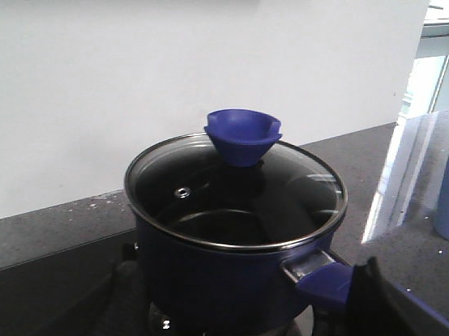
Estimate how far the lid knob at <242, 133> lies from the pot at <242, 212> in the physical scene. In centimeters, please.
6.7
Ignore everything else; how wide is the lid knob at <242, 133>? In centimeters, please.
4.8
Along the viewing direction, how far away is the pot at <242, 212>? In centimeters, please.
25.9
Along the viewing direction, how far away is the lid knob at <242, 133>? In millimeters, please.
297
